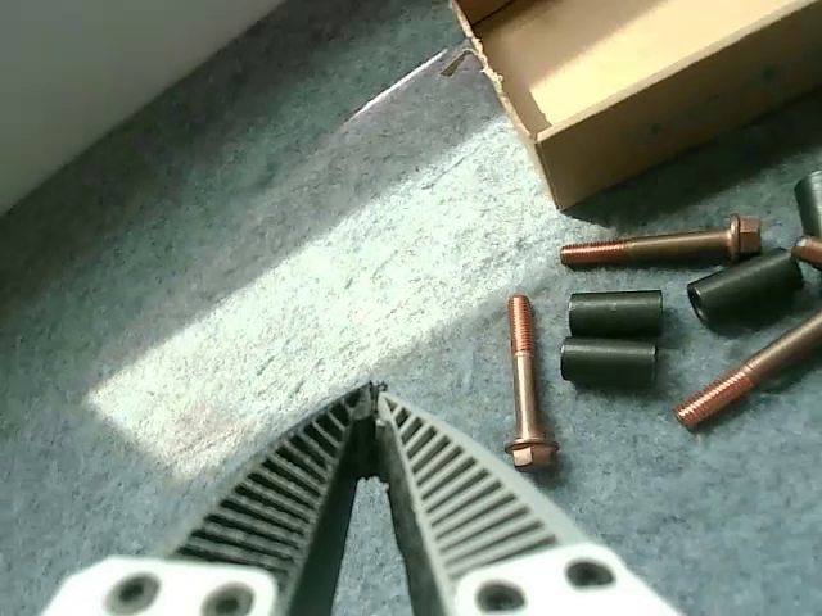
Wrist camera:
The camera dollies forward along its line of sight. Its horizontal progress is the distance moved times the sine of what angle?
34°

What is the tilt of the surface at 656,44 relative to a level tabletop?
1°

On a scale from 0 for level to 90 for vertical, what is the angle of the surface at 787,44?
89°

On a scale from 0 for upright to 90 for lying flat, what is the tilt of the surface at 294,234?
90°

